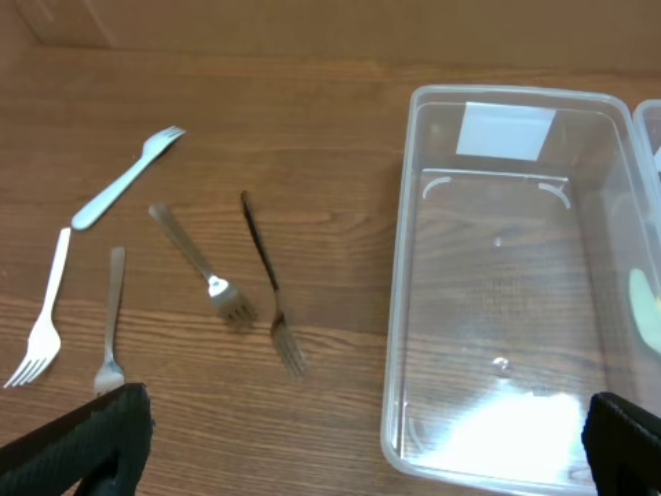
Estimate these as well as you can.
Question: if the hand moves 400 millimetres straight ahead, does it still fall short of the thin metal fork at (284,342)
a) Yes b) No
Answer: b) No

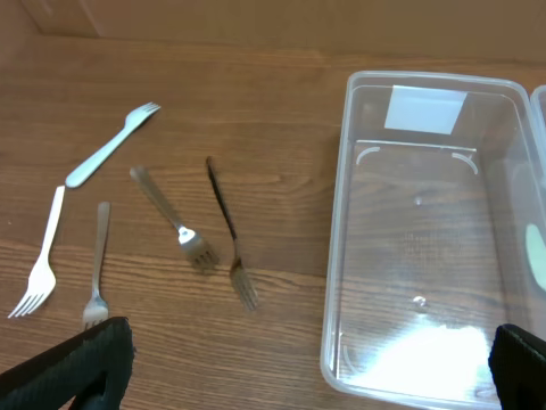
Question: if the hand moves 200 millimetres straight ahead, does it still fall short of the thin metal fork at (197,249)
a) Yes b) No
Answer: a) Yes

